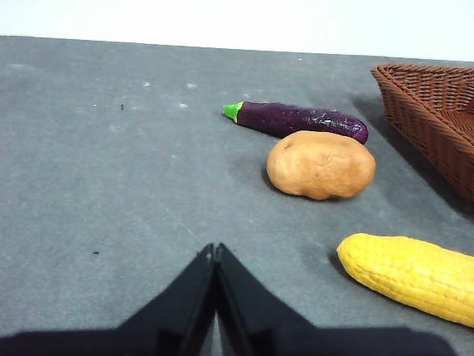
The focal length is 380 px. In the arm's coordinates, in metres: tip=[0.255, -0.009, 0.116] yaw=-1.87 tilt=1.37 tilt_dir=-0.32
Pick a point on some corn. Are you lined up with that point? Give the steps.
Corn: pixel (412, 275)
Spot straight below the gripper: below the image
Gap right in the image ≈ 0.131 m
Gap up in the image ≈ 0.070 m
Image right, in the arm's axes = (cos(yaw), sin(yaw)) = (cos(-1.87), sin(-1.87)) = (-0.295, -0.956)
Image up, in the arm's axes = (-sin(yaw), cos(yaw)) = (0.956, -0.295)
Move = gap right * image right + gap up * image up = 0.131 * (-0.295, -0.956) + 0.070 * (0.956, -0.295) = (0.028, -0.146) m
Goal = tip + move = (0.255, -0.009) + (0.028, -0.146) = (0.283, -0.155) m
Length of the move = sqrt(0.028^2 + (-0.146)^2) = 0.149 m
Lined up (within 0.02 m)? 0.149 >= 0.02, so no
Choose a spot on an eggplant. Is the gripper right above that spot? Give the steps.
Eggplant: pixel (296, 119)
Spot straight below the gripper: below the image
Gap right in the image ≈ 0.098 m
Gap up in the image ≈ 0.294 m
Image right, in the arm's axes = (cos(yaw), sin(yaw)) = (cos(-1.87), sin(-1.87)) = (-0.295, -0.956)
Image up, in the arm's axes = (-sin(yaw), cos(yaw)) = (0.956, -0.295)
Move = gap right * image right + gap up * image up = 0.098 * (-0.295, -0.956) + 0.294 * (0.956, -0.295) = (0.252, -0.180) m
Goal = tip + move = (0.255, -0.009) + (0.252, -0.180) = (0.507, -0.189) m
Length of the move = sqrt(0.252^2 + (-0.180)^2) = 0.310 m
Lined up (within 0.02 m)? 0.310 >= 0.02, so no
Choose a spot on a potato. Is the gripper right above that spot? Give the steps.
Potato: pixel (321, 165)
Spot straight below the gripper: below the image
Gap right in the image ≈ 0.096 m
Gap up in the image ≈ 0.178 m
Image right, in the arm's axes = (cos(yaw), sin(yaw)) = (cos(-1.87), sin(-1.87)) = (-0.295, -0.956)
Image up, in the arm's axes = (-sin(yaw), cos(yaw)) = (0.956, -0.295)
Move = gap right * image right + gap up * image up = 0.096 * (-0.295, -0.956) + 0.178 * (0.956, -0.295) = (0.142, -0.144) m
Goal = tip + move = (0.255, -0.009) + (0.142, -0.144) = (0.397, -0.153) m
Length of the move = sqrt(0.142^2 + (-0.144)^2) = 0.202 m
Lined up (within 0.02 m)? 0.202 >= 0.02, so no
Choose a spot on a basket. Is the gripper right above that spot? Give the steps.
Basket: pixel (434, 121)
Spot straight below the gripper: below the image
Gap right in the image ≈ 0.222 m
Gap up in the image ≈ 0.248 m
Image right, in the arm's axes = (cos(yaw), sin(yaw)) = (cos(-1.87), sin(-1.87)) = (-0.295, -0.956)
Image up, in the arm's axes = (-sin(yaw), cos(yaw)) = (0.956, -0.295)
Move = gap right * image right + gap up * image up = 0.222 * (-0.295, -0.956) + 0.248 * (0.956, -0.295) = (0.172, -0.285) m
Goal = tip + move = (0.255, -0.009) + (0.172, -0.285) = (0.427, -0.294) m
Length of the move = sqrt(0.172^2 + (-0.285)^2) = 0.333 m
Lined up (within 0.02 m)? 0.333 >= 0.02, so no
